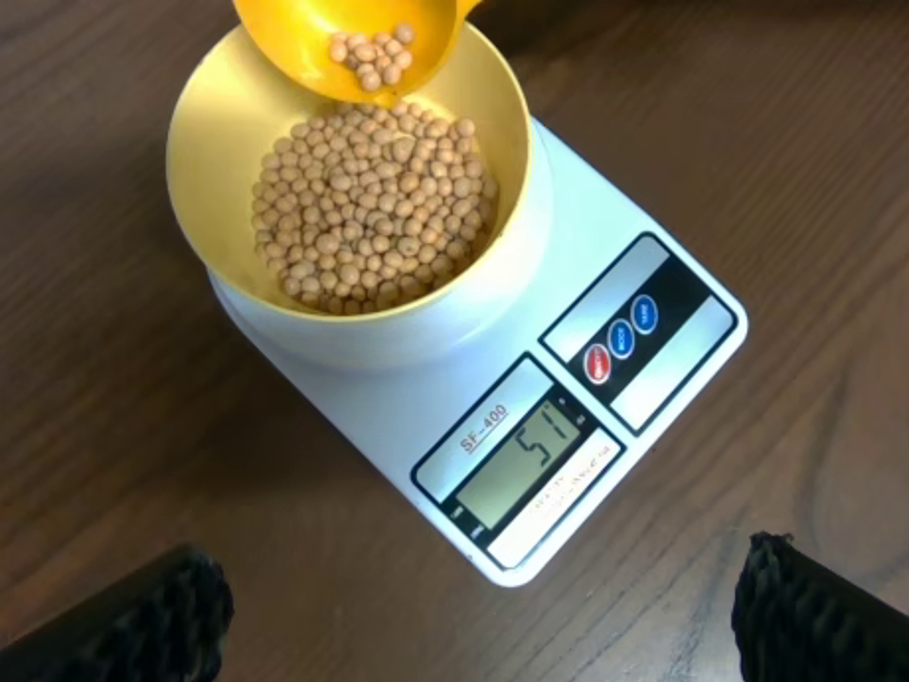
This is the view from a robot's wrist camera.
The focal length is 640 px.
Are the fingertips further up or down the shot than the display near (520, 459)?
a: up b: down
b

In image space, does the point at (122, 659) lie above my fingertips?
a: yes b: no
b

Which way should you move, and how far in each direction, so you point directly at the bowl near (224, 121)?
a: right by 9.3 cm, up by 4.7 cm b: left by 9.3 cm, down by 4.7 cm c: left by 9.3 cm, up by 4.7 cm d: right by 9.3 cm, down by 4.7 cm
c

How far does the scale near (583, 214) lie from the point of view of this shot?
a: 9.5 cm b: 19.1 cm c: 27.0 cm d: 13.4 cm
c

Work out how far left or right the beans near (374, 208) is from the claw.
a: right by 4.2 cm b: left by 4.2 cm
b

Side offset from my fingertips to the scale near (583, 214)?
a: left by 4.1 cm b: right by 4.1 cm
b

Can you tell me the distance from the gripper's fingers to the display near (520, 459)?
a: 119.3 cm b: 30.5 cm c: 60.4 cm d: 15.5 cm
d

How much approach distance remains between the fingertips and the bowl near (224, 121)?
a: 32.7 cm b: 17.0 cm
b

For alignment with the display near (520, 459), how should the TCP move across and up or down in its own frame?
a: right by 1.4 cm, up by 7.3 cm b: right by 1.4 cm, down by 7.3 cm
b

